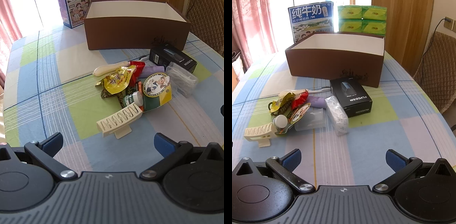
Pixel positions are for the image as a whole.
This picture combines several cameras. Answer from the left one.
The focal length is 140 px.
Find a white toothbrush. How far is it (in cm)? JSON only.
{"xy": [111, 67], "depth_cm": 38.8}
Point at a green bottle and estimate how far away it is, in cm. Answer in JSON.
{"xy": [133, 99], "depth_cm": 27.9}
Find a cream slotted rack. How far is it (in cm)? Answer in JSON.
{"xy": [120, 119], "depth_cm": 25.2}
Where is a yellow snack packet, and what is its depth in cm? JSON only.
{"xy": [118, 79], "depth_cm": 31.3}
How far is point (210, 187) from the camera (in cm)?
4.0
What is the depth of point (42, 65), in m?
0.430
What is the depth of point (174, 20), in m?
0.340
